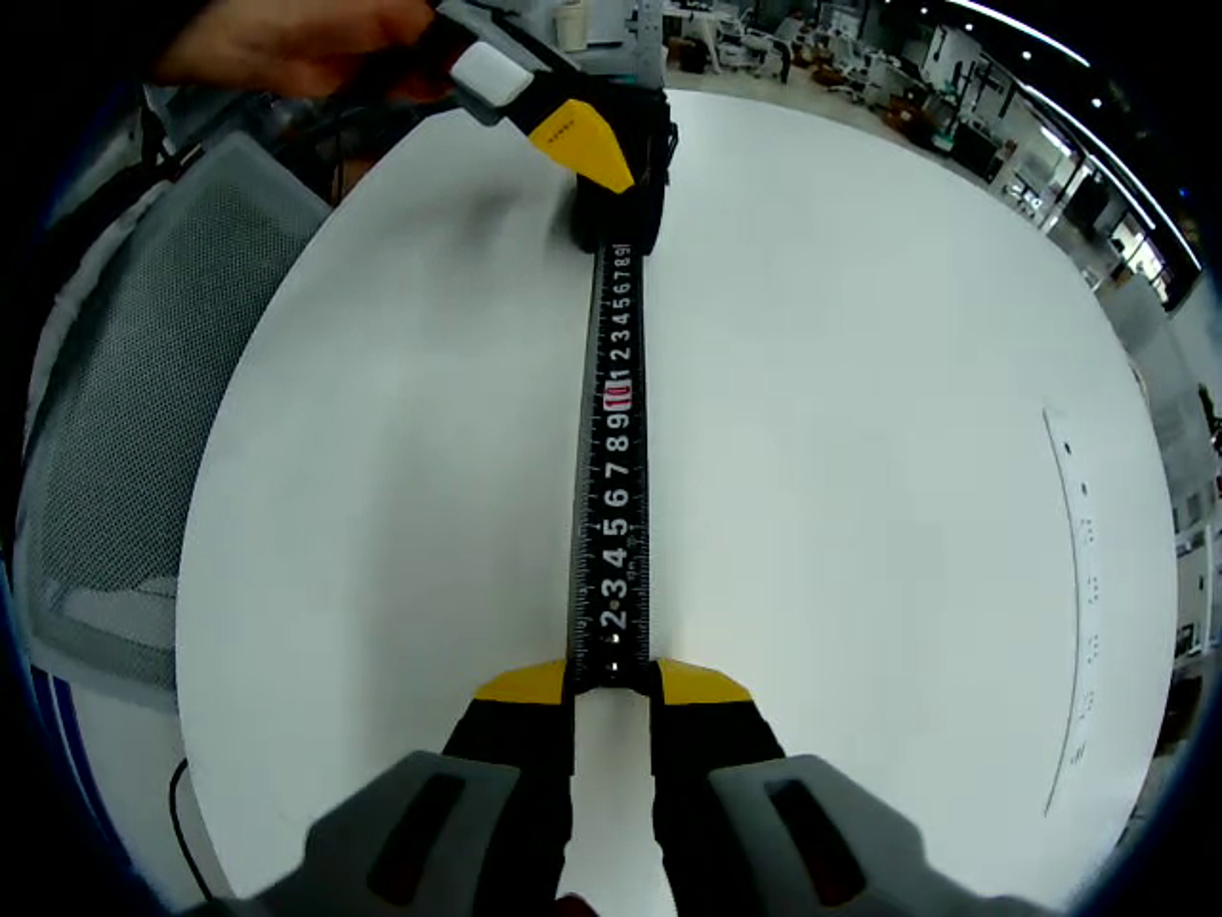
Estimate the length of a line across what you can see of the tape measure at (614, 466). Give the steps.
Real span ≈ 2.2 cm
Edge pixels: (579, 466), (646, 466)
Span in the image = 646 - 579 = 67 px
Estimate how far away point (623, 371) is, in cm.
15.0
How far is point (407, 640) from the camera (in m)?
0.130
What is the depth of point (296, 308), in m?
0.198
